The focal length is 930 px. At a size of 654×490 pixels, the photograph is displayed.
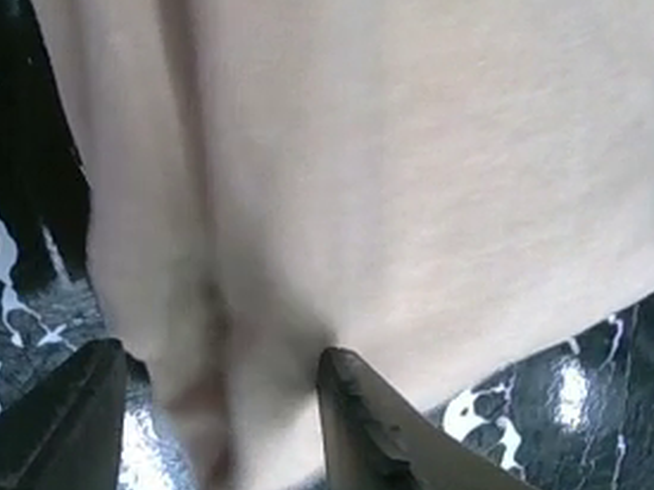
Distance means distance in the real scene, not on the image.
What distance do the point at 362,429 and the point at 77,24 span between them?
69mm

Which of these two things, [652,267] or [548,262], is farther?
[652,267]

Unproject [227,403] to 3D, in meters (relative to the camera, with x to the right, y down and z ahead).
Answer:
(-0.017, 0.027, 0.156)

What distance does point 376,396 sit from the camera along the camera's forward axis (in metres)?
0.118

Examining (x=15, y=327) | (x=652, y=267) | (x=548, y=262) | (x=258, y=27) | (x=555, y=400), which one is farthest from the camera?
(x=555, y=400)

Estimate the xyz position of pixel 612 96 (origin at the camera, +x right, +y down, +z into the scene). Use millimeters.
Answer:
(51, -27, 174)

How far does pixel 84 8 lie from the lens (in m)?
0.124

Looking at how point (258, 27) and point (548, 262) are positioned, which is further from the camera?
point (548, 262)

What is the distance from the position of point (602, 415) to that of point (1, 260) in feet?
0.601

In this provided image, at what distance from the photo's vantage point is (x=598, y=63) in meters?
0.169

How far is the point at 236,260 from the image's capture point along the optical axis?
0.146 metres

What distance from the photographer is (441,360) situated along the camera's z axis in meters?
0.176

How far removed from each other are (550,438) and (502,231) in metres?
0.110

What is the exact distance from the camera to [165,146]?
0.136 metres

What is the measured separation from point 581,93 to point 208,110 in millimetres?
72

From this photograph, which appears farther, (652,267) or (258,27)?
(652,267)

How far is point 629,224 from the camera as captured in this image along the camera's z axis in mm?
188

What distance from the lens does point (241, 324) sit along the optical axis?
151mm

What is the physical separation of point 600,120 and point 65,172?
9.6 centimetres

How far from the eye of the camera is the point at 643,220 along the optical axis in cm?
19.0

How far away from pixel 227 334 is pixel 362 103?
4.3 cm

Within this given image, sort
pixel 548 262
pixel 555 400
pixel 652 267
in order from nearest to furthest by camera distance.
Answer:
pixel 548 262 < pixel 652 267 < pixel 555 400

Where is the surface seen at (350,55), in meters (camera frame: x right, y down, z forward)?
(0.003, -0.029, 0.143)
